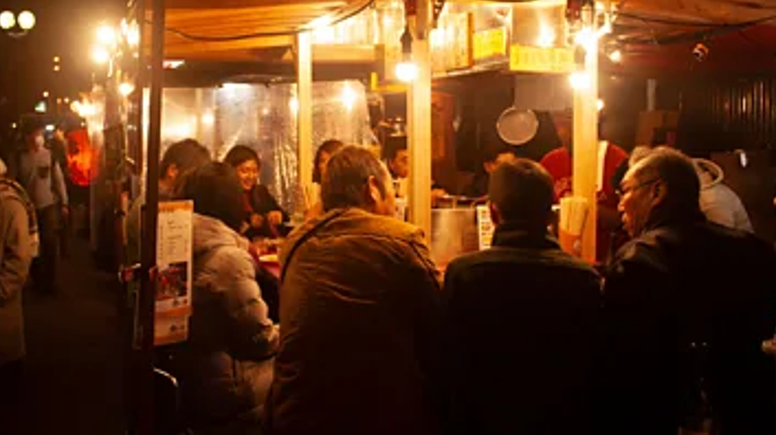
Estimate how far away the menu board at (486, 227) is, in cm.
625.8
